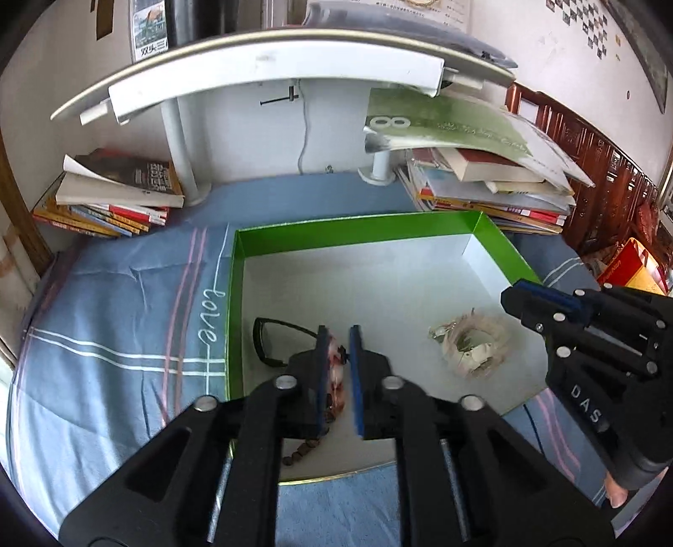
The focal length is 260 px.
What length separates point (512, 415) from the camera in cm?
17.5

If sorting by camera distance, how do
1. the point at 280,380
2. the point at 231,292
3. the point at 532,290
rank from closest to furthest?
1. the point at 280,380
2. the point at 532,290
3. the point at 231,292

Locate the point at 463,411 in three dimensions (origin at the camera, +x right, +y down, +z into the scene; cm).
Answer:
(3.7, 4.2, 6.0)

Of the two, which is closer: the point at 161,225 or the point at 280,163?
the point at 161,225

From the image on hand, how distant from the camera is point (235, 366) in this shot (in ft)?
0.506

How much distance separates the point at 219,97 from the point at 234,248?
0.326 meters

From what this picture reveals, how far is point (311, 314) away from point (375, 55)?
23.0cm

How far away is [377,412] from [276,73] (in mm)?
187

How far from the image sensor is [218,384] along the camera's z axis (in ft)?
0.646

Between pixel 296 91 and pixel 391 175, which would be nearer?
pixel 296 91

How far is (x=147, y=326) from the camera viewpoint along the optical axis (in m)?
0.226

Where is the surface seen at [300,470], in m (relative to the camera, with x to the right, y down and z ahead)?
(-0.027, 0.153, 0.150)

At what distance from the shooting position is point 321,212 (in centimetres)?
38.9

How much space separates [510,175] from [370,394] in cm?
32.0

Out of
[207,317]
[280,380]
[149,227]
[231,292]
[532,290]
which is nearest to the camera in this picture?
[280,380]

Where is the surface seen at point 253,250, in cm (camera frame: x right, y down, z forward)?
(-8.0, -1.7, 24.3)

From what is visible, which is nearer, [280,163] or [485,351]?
[485,351]

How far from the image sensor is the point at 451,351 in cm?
20.5

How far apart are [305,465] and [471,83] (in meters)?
0.359

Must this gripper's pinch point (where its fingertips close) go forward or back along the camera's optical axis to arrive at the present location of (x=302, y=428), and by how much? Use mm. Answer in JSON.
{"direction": "back", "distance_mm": 66}

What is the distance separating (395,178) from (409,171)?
3.6 cm

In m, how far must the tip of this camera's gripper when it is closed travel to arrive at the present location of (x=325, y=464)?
0.118

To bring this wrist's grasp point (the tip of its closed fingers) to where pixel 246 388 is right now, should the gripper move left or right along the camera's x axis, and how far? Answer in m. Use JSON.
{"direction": "left", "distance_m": 0.065}

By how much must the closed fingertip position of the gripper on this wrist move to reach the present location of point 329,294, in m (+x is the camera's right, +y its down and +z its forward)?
(-0.007, -0.007, 0.139)

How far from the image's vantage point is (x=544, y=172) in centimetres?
20.3

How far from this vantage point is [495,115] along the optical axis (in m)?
0.278

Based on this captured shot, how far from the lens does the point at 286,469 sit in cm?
14.9
